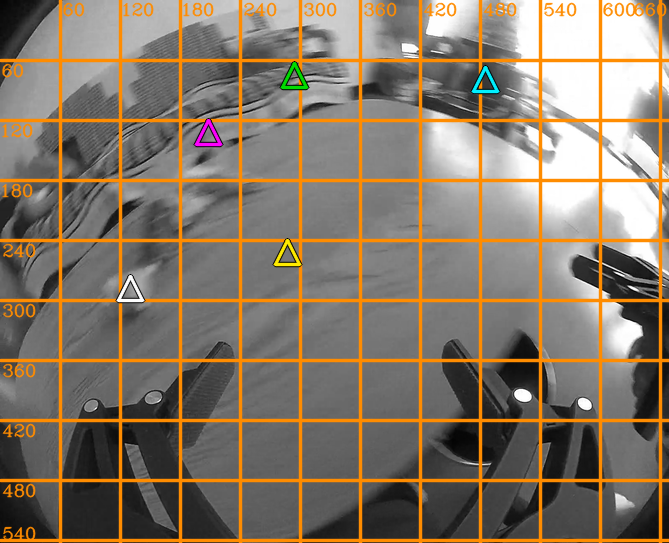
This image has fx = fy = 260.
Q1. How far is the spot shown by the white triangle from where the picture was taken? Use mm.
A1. 210

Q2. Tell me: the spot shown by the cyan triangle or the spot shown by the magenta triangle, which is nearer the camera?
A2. spot shown by the magenta triangle

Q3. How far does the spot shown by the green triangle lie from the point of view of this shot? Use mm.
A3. 790

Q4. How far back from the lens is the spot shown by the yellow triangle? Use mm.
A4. 259

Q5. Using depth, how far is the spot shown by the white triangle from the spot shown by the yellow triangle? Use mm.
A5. 181

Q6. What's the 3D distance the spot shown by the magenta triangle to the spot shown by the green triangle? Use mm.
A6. 409

